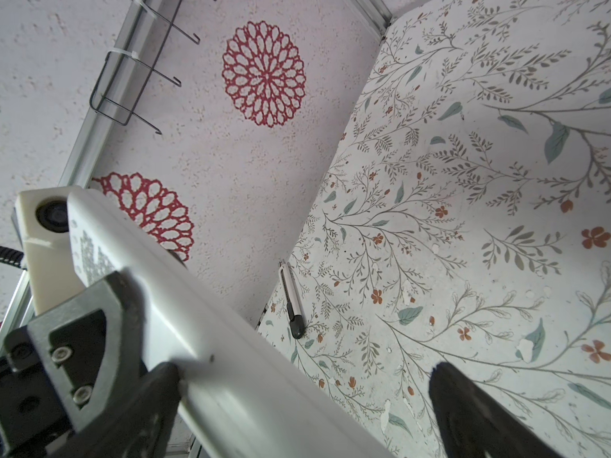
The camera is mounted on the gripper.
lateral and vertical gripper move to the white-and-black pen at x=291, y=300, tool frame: 23 millimeters left / 230 millimeters down
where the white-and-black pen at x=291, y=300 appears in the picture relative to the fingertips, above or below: above
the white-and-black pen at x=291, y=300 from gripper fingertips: 379 millimeters
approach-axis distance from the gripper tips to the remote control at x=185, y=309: 9 millimeters
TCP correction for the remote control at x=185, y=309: 41 millimeters left / 22 millimeters up
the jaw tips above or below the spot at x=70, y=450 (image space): above
